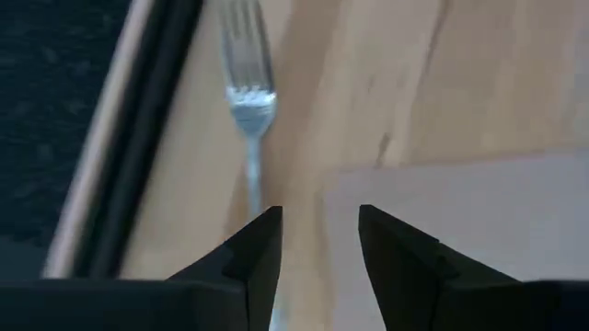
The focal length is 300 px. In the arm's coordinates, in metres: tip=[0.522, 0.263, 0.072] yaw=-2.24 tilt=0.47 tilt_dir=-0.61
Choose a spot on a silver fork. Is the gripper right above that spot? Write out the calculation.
Silver fork: pixel (250, 102)
Where the gripper would land: (318, 214)
Offset right in the picture ≈ -0.039 m
Offset up in the picture ≈ 0.065 m
Picture right, in the arm's axes = (cos(yaw), sin(yaw)) = (cos(-2.24), sin(-2.24)) = (-0.620, -0.784)
Picture up, in the arm's axes = (-sin(yaw), cos(yaw)) = (0.784, -0.620)
Move = offset right × picture right + offset up × picture up = -0.039 × (-0.620, -0.784) + 0.065 × (0.784, -0.620) = (0.075, -0.010) m
Target = tip + move = (0.522, 0.263) + (0.075, -0.010) = (0.597, 0.253) m
Length of the move = √(0.075² + (-0.010)²) = 0.076 m
Lined up (within 0.02 m)? 0.076 ≥ 0.02, so no
